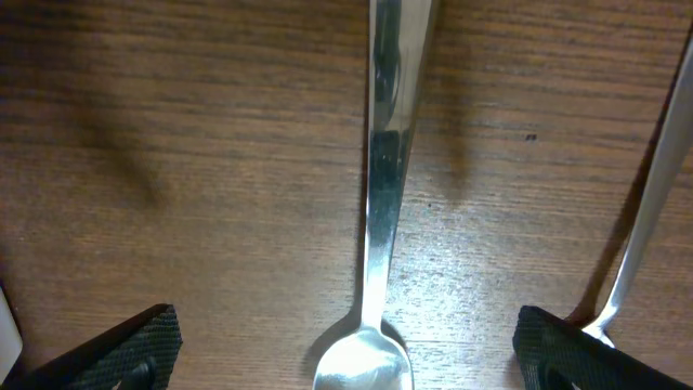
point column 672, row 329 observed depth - 6 inches.
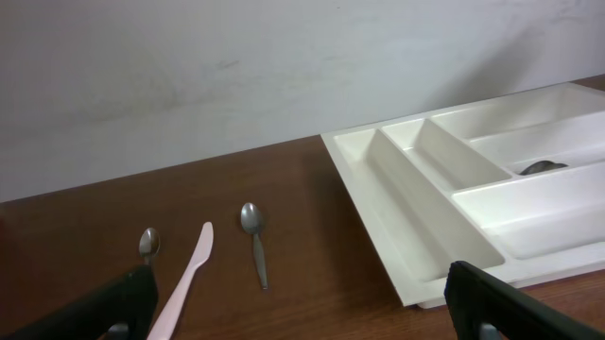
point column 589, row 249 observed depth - 10 inches.
